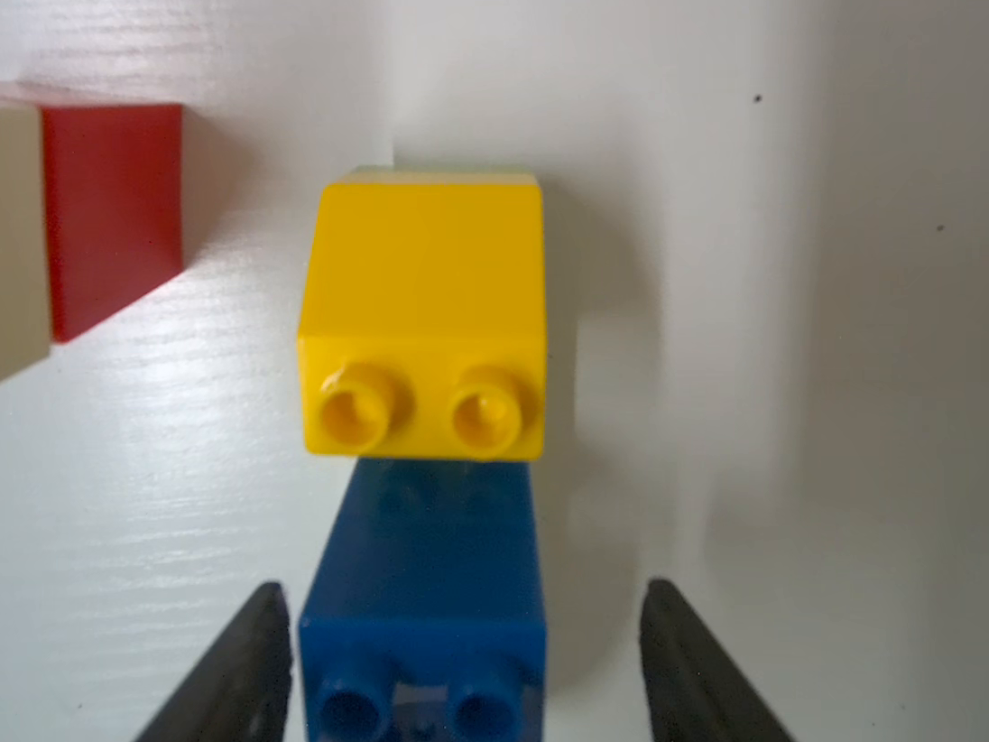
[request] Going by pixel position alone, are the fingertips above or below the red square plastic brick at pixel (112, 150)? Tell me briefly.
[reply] In the picture, the fingertips are below the red square plastic brick at pixel (112, 150).
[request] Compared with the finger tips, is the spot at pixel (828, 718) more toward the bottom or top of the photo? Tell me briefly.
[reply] The spot at pixel (828, 718) is closer to the bottom edge than the finger tips.
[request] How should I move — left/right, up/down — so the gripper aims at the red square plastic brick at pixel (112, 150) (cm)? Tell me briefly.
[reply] Move the gripper 5.7 centimeters to the left and 6.3 centimeters up.
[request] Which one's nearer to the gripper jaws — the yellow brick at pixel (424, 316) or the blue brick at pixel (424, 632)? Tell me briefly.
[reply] The answer is the blue brick.
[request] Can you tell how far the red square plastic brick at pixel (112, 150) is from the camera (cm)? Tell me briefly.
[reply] About 9.2 centimeters from the camera.
